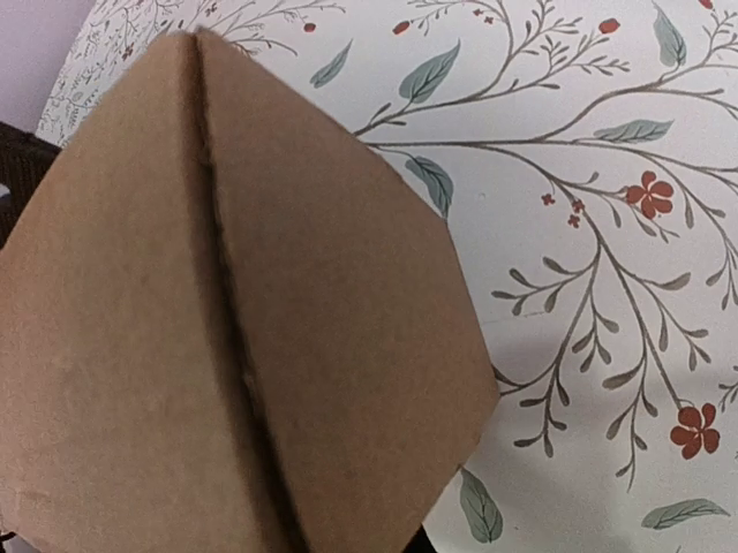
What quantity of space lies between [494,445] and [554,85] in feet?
0.392

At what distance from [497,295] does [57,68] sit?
1.933ft

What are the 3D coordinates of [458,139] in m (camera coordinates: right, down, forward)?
(0.030, -0.045, 0.126)

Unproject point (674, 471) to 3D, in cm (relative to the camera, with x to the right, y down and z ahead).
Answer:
(9.2, 6.0, 8.4)

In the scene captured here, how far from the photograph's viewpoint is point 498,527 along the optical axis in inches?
4.12

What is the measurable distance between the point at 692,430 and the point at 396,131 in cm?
14.1

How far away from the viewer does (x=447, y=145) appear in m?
0.127

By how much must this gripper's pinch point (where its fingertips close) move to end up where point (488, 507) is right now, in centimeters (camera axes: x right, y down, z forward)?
(3.7, 2.2, 1.4)

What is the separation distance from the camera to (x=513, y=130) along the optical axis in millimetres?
118

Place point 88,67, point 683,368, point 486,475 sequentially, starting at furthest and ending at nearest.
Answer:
point 88,67 → point 486,475 → point 683,368

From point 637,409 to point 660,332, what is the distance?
24mm

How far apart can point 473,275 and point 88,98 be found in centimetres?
36.7

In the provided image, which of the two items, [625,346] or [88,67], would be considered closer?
[625,346]

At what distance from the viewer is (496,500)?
0.106 m

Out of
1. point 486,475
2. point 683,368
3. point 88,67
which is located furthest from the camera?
point 88,67

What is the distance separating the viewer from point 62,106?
1.010 feet

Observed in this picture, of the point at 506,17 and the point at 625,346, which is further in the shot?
the point at 506,17

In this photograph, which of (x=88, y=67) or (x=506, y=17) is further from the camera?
(x=88, y=67)

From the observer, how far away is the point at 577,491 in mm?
96

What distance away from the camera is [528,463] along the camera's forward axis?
105 mm

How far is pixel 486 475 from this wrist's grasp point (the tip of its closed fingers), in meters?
0.040

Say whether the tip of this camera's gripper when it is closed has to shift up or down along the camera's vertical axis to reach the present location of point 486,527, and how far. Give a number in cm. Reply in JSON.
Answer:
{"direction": "down", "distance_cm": 3.0}

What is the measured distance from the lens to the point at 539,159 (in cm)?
11.4

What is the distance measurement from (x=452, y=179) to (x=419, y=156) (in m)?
0.015

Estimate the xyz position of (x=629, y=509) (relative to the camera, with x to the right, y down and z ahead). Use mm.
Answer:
(80, 73, 88)

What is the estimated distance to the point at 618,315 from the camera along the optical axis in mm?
99

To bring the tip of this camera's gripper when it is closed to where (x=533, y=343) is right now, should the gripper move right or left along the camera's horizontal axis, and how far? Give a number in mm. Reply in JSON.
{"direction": "right", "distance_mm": 47}
